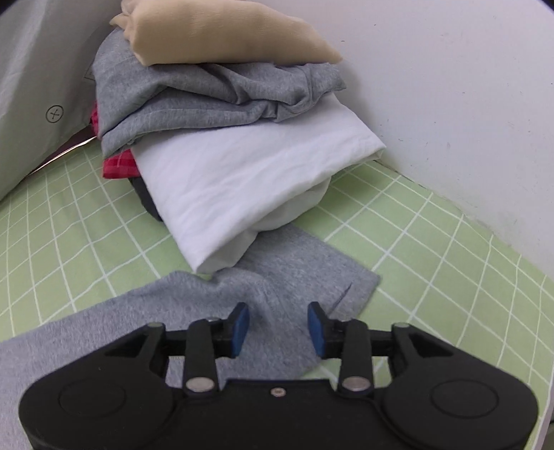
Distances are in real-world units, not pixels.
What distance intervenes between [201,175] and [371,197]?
0.180 meters

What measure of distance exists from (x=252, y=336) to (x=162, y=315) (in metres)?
0.063

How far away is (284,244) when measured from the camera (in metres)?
0.213

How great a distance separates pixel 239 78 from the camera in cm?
18.2

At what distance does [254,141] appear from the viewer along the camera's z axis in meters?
0.192

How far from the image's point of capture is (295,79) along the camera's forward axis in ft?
0.626

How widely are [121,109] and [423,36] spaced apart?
28.5cm

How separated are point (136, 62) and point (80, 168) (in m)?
0.221

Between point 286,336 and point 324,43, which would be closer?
point 286,336

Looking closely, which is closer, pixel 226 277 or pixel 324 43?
pixel 226 277

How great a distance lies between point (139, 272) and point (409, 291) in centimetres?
21.4

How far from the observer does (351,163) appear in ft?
0.715

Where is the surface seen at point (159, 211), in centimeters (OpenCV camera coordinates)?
(-8.4, -1.1, 18.0)

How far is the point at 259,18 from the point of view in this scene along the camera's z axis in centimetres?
16.6

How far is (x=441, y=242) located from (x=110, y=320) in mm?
296

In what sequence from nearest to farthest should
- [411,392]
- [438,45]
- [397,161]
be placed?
[411,392] < [438,45] < [397,161]

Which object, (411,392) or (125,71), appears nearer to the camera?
(411,392)

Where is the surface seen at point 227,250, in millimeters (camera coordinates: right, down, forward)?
(-32, 17, 170)

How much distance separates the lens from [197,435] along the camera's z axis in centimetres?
3.7

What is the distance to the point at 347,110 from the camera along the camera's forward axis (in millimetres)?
254

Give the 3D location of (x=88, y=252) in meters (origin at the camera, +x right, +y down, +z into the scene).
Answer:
(-0.172, 0.022, 0.198)

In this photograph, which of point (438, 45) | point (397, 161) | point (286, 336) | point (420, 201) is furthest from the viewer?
point (397, 161)

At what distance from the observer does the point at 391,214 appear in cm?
25.4
